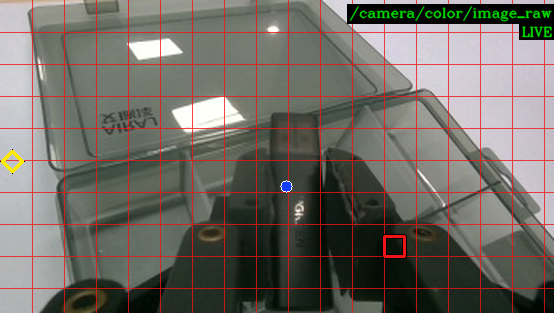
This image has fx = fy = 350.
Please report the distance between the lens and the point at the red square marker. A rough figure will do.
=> 0.07 m
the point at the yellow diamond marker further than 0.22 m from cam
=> no
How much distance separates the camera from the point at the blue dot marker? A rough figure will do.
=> 0.10 m
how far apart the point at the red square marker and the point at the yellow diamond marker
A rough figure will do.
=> 0.18 m
